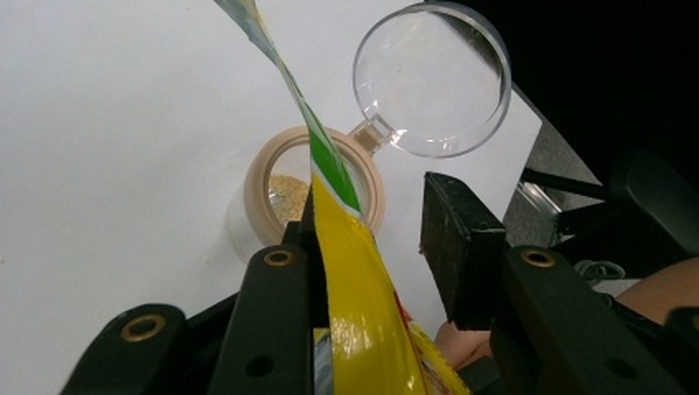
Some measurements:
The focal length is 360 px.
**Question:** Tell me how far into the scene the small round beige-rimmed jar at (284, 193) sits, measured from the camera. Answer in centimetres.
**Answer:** 28.0 cm

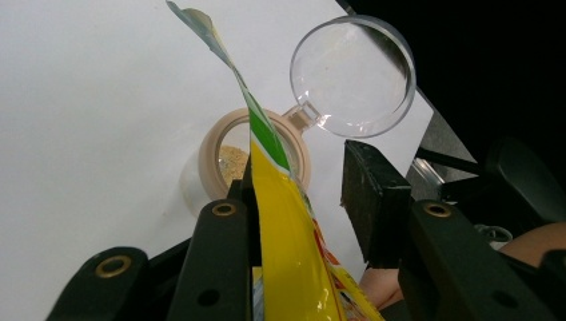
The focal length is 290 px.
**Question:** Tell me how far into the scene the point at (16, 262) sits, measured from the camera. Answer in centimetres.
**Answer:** 19.6 cm

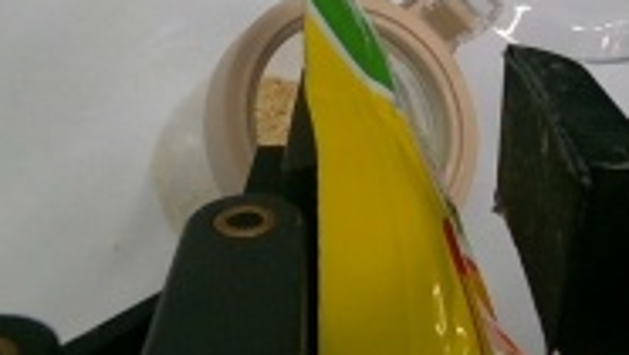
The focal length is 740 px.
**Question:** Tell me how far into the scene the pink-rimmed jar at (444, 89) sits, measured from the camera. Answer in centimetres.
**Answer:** 21.8 cm

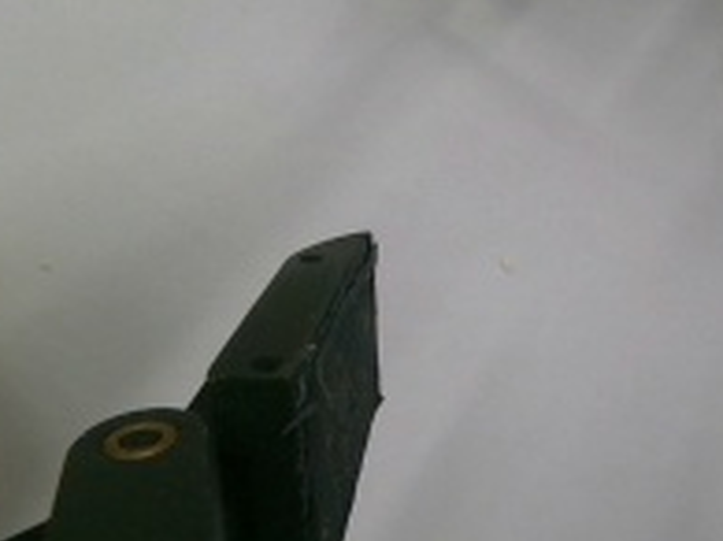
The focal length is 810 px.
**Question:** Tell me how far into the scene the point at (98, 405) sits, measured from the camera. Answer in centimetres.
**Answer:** 18.0 cm

